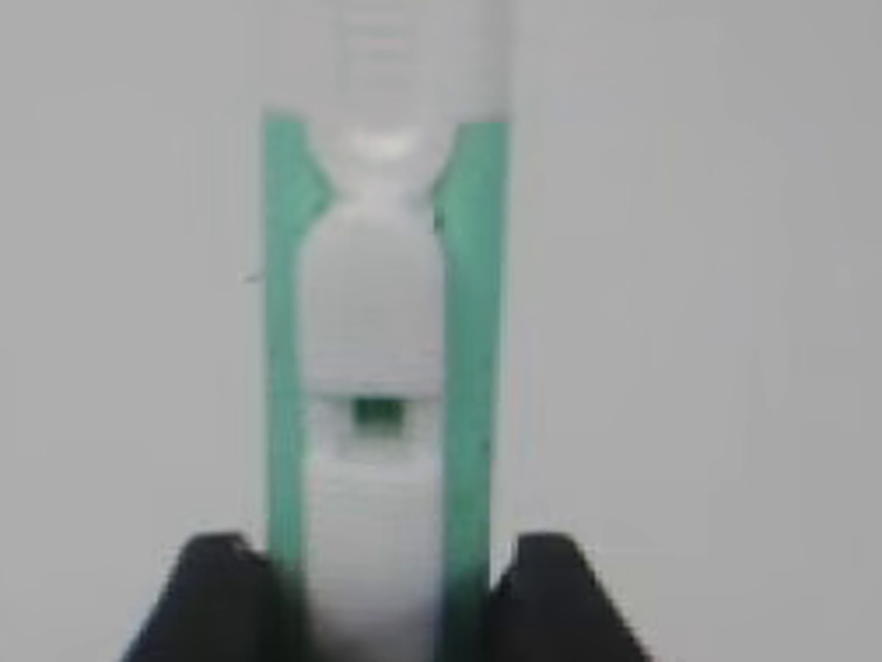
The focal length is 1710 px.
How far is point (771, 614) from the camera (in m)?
0.42
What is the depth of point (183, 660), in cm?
9.7
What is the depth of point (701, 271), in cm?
53.7
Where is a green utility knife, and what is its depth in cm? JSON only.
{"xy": [390, 36], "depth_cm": 9.8}
